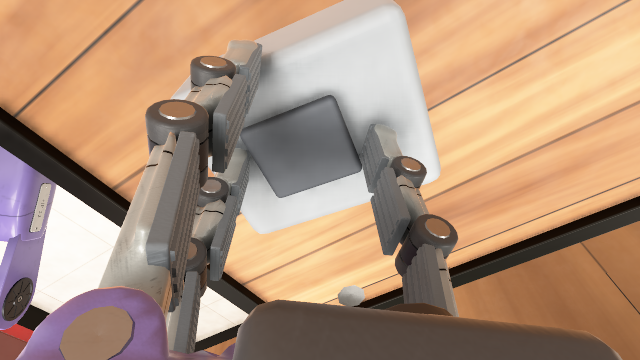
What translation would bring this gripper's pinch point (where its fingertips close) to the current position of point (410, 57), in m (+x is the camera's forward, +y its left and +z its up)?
(0.000, -0.045, 0.043)

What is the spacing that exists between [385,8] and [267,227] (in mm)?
135

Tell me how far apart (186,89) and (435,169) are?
135 millimetres

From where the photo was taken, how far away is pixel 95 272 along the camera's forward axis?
5.653 feet

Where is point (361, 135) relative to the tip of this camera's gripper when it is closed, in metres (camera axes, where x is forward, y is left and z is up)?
(0.020, -0.025, 0.011)

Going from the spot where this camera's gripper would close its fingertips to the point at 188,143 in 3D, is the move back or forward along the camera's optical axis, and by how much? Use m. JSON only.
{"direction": "back", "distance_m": 0.076}

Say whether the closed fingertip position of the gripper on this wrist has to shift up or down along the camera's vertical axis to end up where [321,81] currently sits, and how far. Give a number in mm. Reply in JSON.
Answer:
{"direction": "up", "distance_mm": 33}

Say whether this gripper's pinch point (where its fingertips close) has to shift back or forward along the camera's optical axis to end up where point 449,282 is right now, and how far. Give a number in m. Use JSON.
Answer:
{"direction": "back", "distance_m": 0.050}

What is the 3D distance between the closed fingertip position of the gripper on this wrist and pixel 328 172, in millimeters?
27

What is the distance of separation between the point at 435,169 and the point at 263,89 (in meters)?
0.101

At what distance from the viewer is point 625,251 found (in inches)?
46.86

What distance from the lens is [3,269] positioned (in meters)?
0.587

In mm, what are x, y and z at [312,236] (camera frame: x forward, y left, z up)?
(445, 10, -73)

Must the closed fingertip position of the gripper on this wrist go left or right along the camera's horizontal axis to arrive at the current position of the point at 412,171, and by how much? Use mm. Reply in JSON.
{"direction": "right", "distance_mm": 42}

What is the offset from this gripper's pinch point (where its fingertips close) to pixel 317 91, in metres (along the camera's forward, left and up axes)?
(0.006, -0.003, 0.029)

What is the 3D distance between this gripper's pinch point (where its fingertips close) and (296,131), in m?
0.017

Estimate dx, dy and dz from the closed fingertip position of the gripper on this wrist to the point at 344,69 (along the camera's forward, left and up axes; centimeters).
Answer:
(0.0, -1.5, 3.8)

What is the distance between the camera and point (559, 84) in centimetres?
32.6

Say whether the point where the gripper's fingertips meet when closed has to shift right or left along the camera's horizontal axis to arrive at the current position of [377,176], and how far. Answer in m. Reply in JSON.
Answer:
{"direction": "right", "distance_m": 0.029}

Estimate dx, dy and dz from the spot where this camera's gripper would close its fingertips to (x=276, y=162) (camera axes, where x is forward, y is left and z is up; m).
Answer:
(0.020, 0.018, -0.003)
